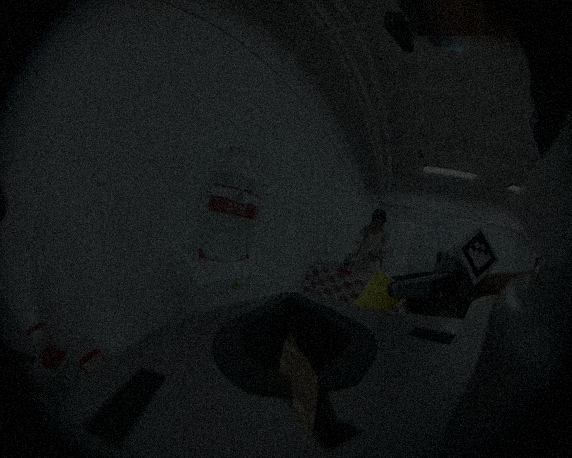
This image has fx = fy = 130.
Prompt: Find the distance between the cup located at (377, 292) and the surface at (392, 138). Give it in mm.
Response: 2944

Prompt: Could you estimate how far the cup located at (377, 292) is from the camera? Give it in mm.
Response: 184

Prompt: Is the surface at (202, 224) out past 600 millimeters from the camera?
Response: no

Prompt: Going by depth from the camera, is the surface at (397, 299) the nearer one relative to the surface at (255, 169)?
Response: yes

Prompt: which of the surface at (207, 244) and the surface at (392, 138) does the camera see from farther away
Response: surface at (392, 138)

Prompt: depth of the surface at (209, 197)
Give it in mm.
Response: 421

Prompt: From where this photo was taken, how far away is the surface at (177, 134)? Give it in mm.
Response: 383

